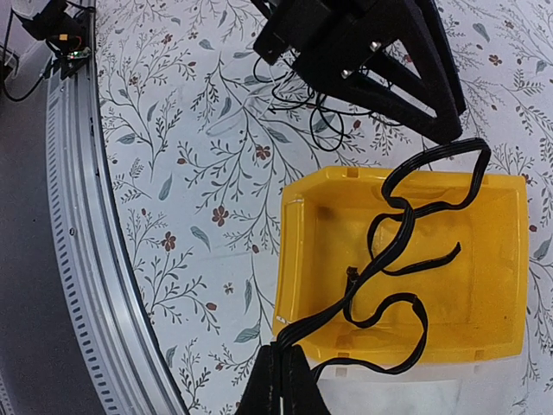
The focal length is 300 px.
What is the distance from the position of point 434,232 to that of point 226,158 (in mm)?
207

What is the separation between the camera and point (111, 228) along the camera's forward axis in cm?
31.0

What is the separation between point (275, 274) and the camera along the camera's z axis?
25.7 cm

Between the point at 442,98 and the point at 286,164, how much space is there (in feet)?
0.570

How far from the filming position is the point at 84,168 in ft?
1.123

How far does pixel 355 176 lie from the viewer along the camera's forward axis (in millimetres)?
177

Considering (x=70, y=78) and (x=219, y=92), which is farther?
(x=70, y=78)

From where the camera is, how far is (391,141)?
0.836ft

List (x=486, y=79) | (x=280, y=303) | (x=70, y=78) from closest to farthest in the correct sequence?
(x=280, y=303) → (x=486, y=79) → (x=70, y=78)

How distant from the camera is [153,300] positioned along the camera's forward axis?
11.00 inches

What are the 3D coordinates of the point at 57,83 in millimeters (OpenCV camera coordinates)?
(-414, -229, 414)

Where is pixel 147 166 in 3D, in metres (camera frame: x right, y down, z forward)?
(-0.149, -0.045, 0.314)

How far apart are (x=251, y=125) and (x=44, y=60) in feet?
1.870

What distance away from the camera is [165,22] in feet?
1.204

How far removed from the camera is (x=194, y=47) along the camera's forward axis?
0.337 meters

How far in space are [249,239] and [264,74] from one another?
7.00 inches

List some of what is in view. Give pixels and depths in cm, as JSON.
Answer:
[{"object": "yellow bin", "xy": [299, 258], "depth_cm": 21.1}]

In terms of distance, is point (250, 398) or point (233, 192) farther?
point (233, 192)
